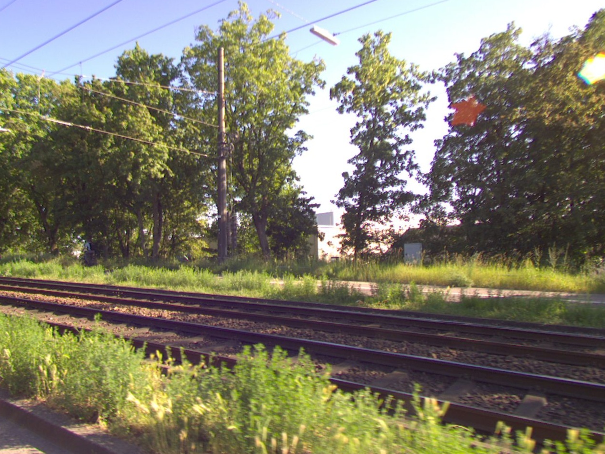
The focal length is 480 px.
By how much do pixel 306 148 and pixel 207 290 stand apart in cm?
1460

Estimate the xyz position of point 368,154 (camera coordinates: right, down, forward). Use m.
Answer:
(3.40, -3.71, 26.17)

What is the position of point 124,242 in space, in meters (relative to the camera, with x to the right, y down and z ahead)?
(-14.87, 1.27, 38.45)

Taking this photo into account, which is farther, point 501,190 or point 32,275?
point 501,190

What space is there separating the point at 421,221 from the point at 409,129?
6179 millimetres

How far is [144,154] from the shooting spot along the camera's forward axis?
69.8ft

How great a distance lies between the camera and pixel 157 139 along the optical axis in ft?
74.1

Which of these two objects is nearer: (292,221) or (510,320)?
(510,320)

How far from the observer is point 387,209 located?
25831 millimetres

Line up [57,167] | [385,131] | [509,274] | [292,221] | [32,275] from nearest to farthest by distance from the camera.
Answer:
[509,274] → [32,275] → [57,167] → [385,131] → [292,221]

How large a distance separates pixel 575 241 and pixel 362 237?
30.6 ft

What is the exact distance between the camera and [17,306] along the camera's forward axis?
10567 mm

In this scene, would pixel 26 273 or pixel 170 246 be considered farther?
pixel 170 246

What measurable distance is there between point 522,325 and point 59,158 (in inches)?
903

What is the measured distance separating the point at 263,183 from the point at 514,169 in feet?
39.9

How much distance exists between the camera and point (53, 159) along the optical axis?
23.5m

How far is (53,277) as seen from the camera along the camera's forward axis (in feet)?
58.5

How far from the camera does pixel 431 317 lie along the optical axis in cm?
946

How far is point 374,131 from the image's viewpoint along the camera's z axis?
87.4 feet

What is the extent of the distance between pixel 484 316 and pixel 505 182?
16.6 metres

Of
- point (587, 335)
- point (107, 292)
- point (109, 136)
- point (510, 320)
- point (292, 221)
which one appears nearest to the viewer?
point (587, 335)

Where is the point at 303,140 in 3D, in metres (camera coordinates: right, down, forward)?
(0.00, -4.46, 25.70)

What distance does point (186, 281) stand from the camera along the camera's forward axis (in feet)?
46.4
